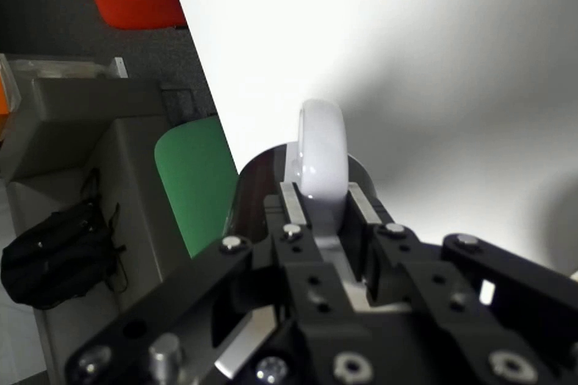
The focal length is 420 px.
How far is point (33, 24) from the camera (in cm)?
333.0
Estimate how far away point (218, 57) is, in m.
0.547
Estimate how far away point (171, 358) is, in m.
0.086
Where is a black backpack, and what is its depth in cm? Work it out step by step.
Pixel: (62, 256)
Endpoints: (20, 303), (116, 218)
Size in pixels = √((116 − 20)² + (303 − 218)²) = 128 px
Physical size ≈ 49.7 cm
Distance from the camera = focal length × physical size / size in pixels = 420 × 49.7 / 128 = 163.1 cm
